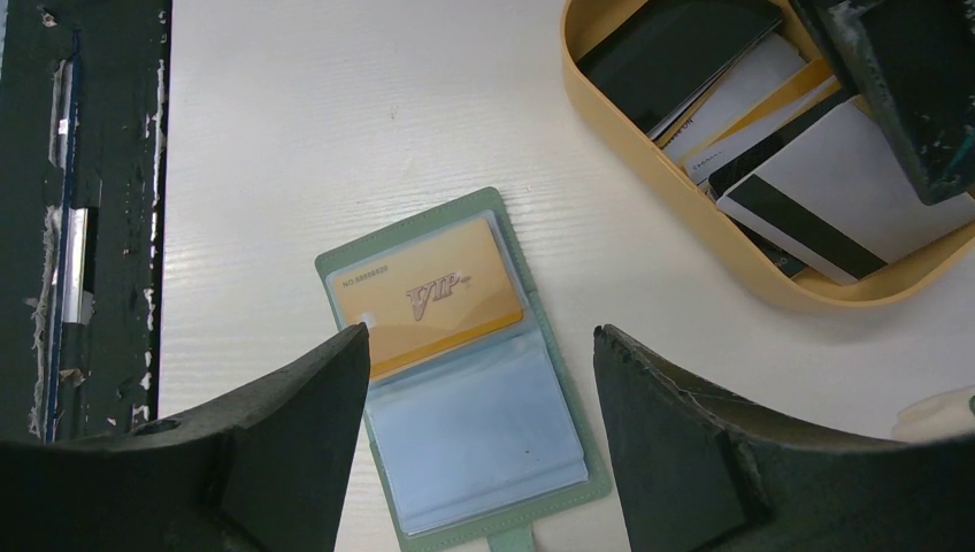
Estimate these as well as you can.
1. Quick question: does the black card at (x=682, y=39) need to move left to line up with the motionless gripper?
yes
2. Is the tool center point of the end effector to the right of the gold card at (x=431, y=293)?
yes
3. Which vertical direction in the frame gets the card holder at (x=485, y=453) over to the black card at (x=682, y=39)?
up
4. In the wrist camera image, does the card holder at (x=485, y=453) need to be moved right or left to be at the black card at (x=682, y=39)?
right
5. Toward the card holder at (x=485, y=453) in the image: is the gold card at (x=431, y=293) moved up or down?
down
